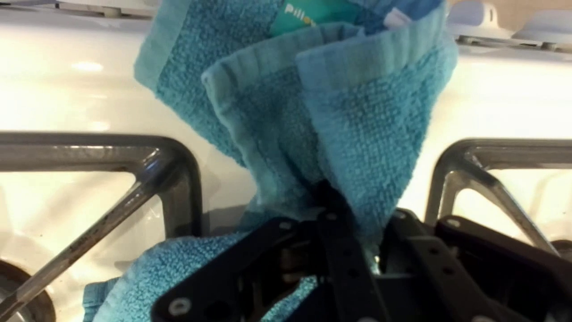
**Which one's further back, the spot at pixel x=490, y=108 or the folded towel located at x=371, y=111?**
the spot at pixel x=490, y=108

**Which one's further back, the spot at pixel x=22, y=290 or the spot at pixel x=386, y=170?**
the spot at pixel x=22, y=290

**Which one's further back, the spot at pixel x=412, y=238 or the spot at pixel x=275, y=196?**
the spot at pixel x=275, y=196

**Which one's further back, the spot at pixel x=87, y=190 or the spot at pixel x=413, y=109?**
the spot at pixel x=87, y=190

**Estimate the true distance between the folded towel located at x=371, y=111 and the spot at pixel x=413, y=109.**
1.6 centimetres

